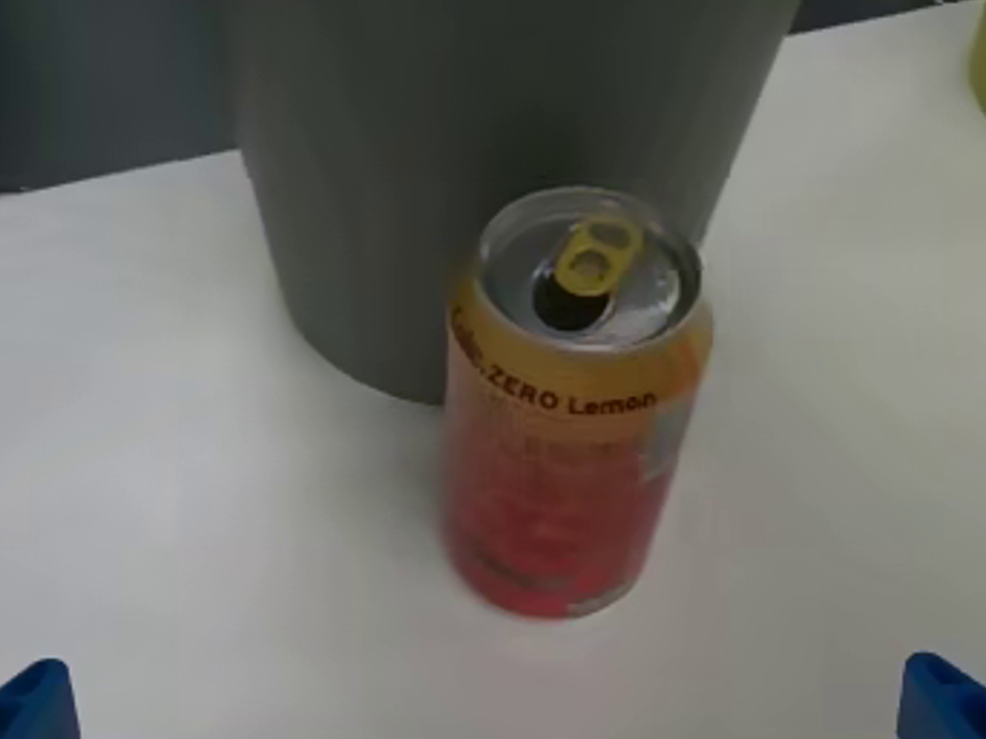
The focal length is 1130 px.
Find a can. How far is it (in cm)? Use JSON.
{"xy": [573, 357], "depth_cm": 25.1}
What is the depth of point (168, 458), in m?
0.37
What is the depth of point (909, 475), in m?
0.38
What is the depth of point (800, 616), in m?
0.35
